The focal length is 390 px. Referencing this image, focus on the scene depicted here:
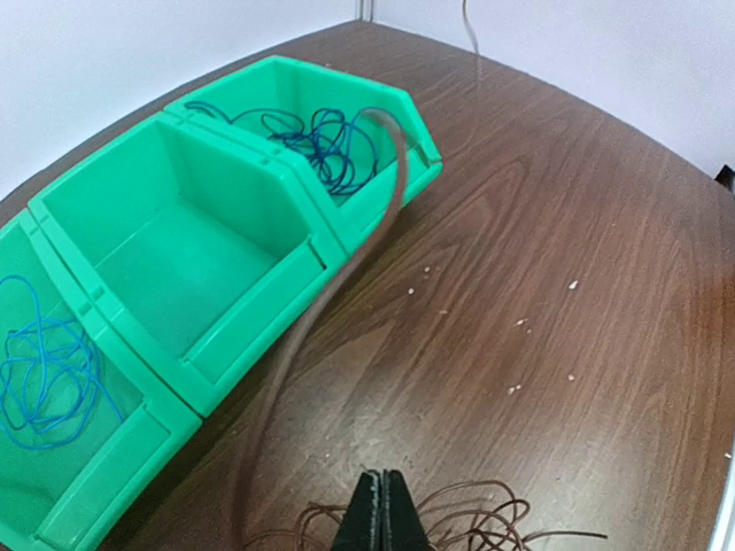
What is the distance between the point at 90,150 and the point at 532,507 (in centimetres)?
52.8

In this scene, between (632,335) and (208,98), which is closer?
(632,335)

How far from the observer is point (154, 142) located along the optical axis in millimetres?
240

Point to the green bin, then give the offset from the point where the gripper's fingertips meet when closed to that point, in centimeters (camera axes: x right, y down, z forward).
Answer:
[247,333], offset (-6.7, -2.9, 9.4)

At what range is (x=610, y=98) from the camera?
17.83 inches

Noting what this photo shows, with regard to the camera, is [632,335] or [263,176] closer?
[263,176]

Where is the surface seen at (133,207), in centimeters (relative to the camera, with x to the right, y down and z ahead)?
(-18.7, -6.1, 25.3)

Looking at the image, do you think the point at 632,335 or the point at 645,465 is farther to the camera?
the point at 632,335

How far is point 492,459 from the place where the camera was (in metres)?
0.190

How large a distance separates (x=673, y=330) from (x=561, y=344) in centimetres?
11.4

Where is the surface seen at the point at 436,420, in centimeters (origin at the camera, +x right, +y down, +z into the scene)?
(3.3, 7.4, 20.3)

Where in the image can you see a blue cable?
(47, 386)

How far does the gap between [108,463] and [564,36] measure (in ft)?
2.268

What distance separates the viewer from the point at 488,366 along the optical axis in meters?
0.223

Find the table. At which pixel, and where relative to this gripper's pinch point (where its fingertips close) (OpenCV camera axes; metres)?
(551, 344), offset (0.113, -0.015, 0.140)

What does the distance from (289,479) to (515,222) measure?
0.250 meters

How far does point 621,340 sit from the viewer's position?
23.7 cm

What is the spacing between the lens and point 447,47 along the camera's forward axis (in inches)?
21.29

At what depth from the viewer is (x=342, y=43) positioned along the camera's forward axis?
1.729 ft

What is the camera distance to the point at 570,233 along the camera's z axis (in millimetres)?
297
